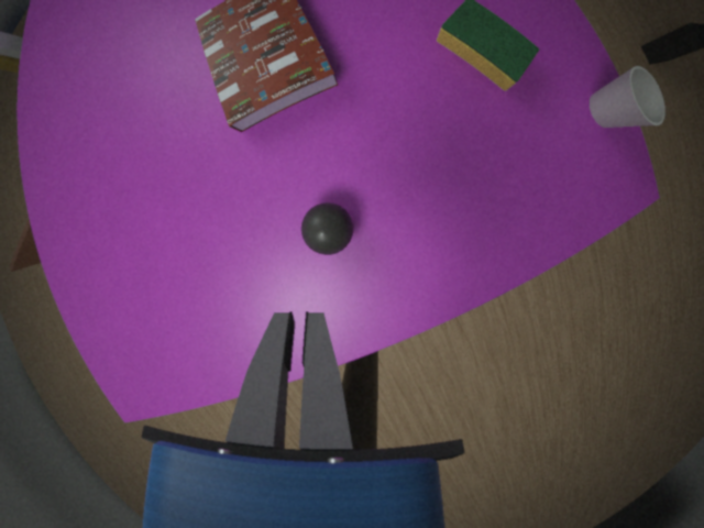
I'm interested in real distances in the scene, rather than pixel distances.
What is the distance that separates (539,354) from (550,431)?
0.640m

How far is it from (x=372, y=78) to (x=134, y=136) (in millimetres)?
363

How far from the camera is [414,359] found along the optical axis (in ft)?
3.875

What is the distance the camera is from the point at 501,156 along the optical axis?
0.300 meters

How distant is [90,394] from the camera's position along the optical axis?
5.077 ft

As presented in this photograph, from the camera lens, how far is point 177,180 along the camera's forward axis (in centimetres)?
33.9

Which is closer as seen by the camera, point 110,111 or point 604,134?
point 604,134

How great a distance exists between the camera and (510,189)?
0.307 m

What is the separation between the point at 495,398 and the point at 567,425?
26.28 inches

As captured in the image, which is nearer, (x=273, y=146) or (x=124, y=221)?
(x=273, y=146)

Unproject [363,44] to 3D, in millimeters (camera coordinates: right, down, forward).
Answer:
(14, -268, 283)

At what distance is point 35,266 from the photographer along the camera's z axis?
1.346 metres

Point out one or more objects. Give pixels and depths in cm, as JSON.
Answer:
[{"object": "cup", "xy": [623, 101], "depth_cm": 19.4}, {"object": "ball", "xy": [327, 229], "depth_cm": 28.0}, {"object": "book", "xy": [262, 58], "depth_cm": 26.5}, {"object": "sponge", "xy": [487, 43], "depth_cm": 23.5}]

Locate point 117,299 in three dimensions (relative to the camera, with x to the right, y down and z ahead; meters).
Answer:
(-0.418, 0.064, 0.394)

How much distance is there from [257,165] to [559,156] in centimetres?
38.5

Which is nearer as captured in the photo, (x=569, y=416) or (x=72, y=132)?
(x=72, y=132)

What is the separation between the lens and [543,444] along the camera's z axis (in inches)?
49.45

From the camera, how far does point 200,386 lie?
0.411 meters
